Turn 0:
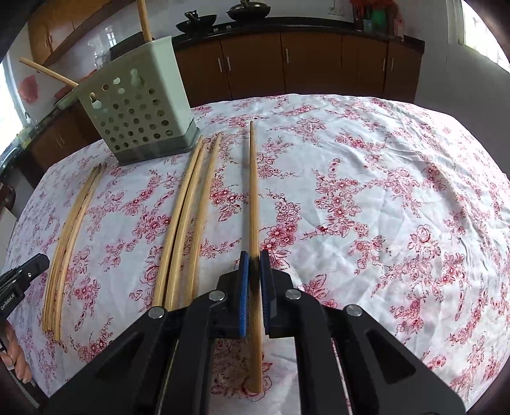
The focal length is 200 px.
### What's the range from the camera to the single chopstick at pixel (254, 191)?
about 167mm

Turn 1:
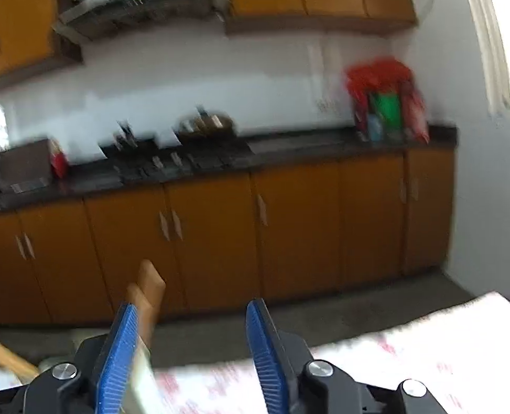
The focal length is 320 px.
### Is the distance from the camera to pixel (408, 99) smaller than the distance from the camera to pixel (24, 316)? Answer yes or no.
no

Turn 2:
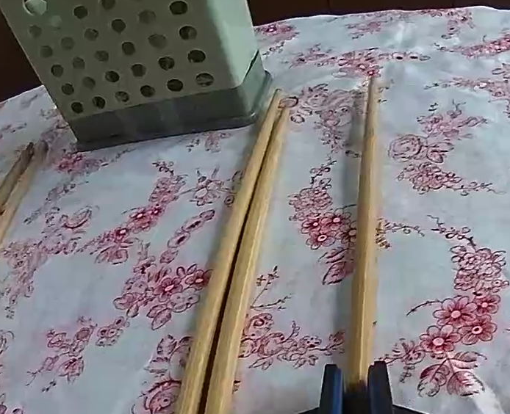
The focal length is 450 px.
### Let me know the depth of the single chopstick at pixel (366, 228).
about 165mm

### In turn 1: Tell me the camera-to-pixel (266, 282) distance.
about 1558mm

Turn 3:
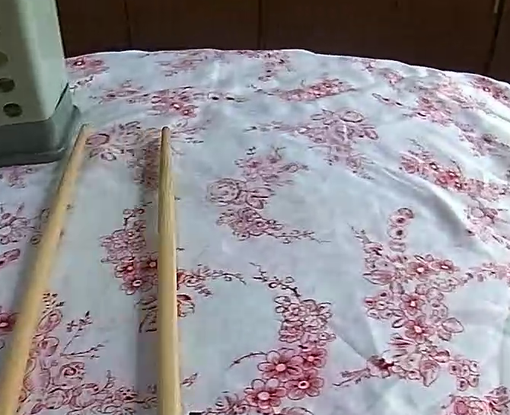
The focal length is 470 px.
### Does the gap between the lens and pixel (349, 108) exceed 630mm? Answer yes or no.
no

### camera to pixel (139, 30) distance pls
about 1299mm

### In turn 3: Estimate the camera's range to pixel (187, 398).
about 128mm

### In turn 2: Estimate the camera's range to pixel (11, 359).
about 177mm

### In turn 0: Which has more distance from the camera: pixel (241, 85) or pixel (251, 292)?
pixel (241, 85)

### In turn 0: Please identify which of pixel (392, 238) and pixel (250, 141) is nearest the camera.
pixel (392, 238)

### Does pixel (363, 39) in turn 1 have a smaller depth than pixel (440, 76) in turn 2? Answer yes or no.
no

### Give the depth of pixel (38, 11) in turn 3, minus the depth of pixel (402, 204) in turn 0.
49mm

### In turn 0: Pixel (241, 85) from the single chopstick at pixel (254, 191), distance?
about 1285mm

